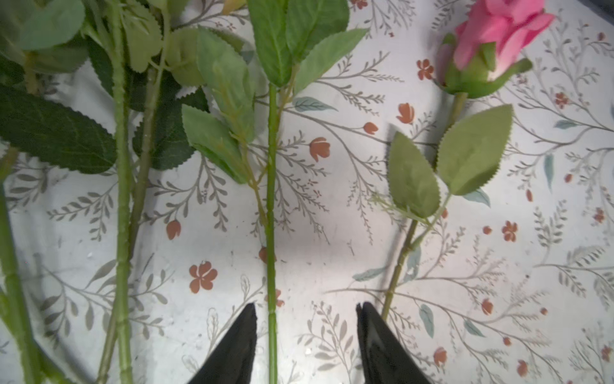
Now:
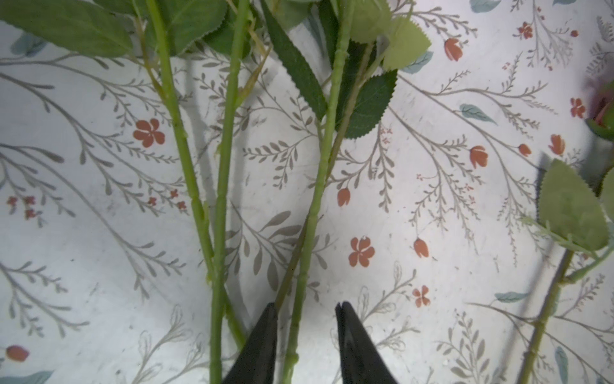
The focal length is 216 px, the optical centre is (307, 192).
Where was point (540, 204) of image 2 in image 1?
[389, 178]
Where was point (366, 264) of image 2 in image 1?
[209, 287]
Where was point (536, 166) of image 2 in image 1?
[385, 141]
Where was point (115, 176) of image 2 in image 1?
out of view
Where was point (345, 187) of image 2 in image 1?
[174, 219]
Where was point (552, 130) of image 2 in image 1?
[399, 100]
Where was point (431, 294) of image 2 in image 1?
[285, 295]
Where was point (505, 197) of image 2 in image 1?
[353, 182]
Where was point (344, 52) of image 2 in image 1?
[119, 88]
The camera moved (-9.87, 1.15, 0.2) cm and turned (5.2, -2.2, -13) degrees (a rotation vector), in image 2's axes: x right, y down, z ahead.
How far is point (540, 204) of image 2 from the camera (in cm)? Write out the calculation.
In image 1: (389, 178)
Lens distortion: small
Without the rotation = (389, 178) rotated by (-5.2, 2.2, 13) degrees = (398, 217)
Disparity in x = 398 - 540 = -142 px
Pixels from centre = 398 - 307 = 91 px
Depth = (focal length · move right - pixels from centre · move ahead) / disparity = (216 · (-9.87) - 91 · 0.2) / (-142) = (-2131.92 - 18.2) / (-142) = -2150.12 / (-142) = 15.1 cm
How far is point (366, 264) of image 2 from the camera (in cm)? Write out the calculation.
In image 1: (209, 287)
Lens distortion: small, but non-square pixels can throw off triangulation
Depth by eye ≈ 12.4 cm
